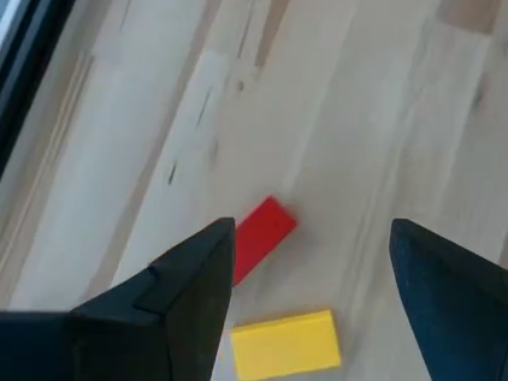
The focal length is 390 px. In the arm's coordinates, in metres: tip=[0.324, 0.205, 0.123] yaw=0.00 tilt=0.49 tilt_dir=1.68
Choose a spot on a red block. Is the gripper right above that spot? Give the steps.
Red block: at (270, 222)
Where the gripper would land: (314, 231)
Offset right in the image: about -0.026 m
Offset up in the image: about 0.006 m
Image right, in the arm's axes = (cos(yaw), sin(yaw)) = (cos(0.00), sin(0.00)) = (1.000, 0.000)
Image up, in the arm's axes = (-sin(yaw), cos(yaw)) = (0.000, 1.000)
Move = offset right * image right + offset up * image up = -0.026 * (1.000, 0.000) + 0.006 * (0.000, 1.000) = (-0.026, 0.006) m
Target = tip + move = (0.324, 0.205) + (-0.026, 0.006) = (0.298, 0.211) m
Length of the move = sqrt((-0.026)^2 + 0.006^2) = 0.027 m
Lined up (within 0.02 m)? 0.027 >= 0.02, so no
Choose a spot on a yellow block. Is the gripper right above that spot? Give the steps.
Yellow block: at (285, 346)
Where the gripper would land: (314, 231)
Offset right in the image: about -0.017 m
Offset up in the image: about -0.065 m
Image right, in the arm's axes = (cos(yaw), sin(yaw)) = (cos(0.00), sin(0.00)) = (1.000, 0.000)
Image up, in the arm's axes = (-sin(yaw), cos(yaw)) = (0.000, 1.000)
Move = offset right * image right + offset up * image up = -0.017 * (1.000, 0.000) + (-0.065) * (0.000, 1.000) = (-0.017, -0.065) m
Target = tip + move = (0.324, 0.205) + (-0.017, -0.065) = (0.307, 0.140) m
Length of the move = sqrt((-0.017)^2 + (-0.065)^2) = 0.067 m
Lined up (within 0.02 m)? 0.067 >= 0.02, so no
